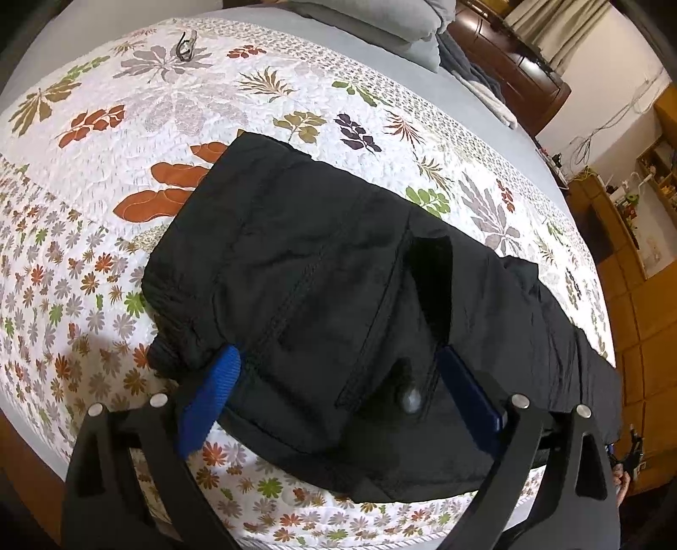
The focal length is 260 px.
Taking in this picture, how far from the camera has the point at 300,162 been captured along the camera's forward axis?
15.7cm

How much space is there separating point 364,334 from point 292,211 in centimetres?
7.6

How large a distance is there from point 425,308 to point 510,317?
0.11 meters

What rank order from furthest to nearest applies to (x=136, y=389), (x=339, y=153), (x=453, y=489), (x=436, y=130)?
(x=436, y=130) → (x=339, y=153) → (x=453, y=489) → (x=136, y=389)

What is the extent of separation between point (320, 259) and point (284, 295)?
0.03 m

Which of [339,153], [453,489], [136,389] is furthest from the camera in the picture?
[339,153]

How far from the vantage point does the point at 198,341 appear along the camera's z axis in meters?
0.10

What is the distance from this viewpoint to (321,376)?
10.9 cm

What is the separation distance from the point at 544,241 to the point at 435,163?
0.33 meters

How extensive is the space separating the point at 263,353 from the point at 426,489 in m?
0.14

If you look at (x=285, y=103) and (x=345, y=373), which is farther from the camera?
(x=285, y=103)

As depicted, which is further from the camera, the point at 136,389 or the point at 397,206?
the point at 397,206

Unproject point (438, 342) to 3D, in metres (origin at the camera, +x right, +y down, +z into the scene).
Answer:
(0.057, 0.038, 0.143)

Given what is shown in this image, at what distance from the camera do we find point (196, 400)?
0.218ft

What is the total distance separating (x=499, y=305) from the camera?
19.4 cm

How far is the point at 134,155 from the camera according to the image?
0.481 ft

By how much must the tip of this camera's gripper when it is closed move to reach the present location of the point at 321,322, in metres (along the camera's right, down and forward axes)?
(-0.009, -0.015, -0.010)

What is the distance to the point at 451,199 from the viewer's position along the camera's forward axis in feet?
1.13

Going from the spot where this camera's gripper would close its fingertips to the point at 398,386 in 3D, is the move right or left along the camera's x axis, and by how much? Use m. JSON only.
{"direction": "right", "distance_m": 0.030}

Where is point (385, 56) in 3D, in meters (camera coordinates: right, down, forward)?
(0.150, -0.742, 0.629)

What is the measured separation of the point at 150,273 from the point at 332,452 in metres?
0.12

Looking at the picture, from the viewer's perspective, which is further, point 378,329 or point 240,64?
point 240,64

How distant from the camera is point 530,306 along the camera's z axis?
0.714 feet

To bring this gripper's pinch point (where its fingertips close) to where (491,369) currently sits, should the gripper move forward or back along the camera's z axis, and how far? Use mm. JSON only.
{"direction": "forward", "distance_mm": 31}

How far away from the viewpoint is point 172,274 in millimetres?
99

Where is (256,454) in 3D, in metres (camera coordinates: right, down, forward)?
(-0.045, 0.093, 0.110)

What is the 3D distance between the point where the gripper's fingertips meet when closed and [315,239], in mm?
57
